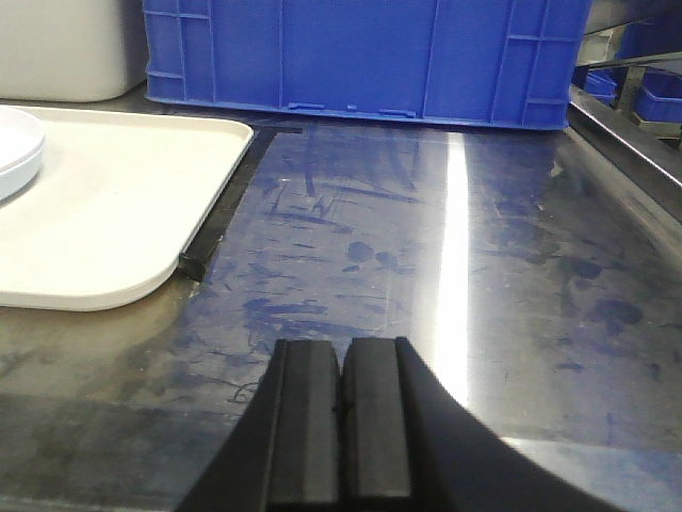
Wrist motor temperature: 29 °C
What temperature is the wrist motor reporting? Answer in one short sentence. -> The wrist motor is reporting 29 °C.
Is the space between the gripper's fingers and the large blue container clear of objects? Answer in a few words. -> Yes, it's clear.
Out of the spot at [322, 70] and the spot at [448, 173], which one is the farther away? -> The spot at [322, 70]
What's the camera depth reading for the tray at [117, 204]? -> 326 millimetres
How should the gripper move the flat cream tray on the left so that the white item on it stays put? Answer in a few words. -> Keep it level and move slowly.
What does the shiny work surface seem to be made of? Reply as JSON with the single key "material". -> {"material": "metal"}
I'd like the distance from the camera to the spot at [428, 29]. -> 469 millimetres
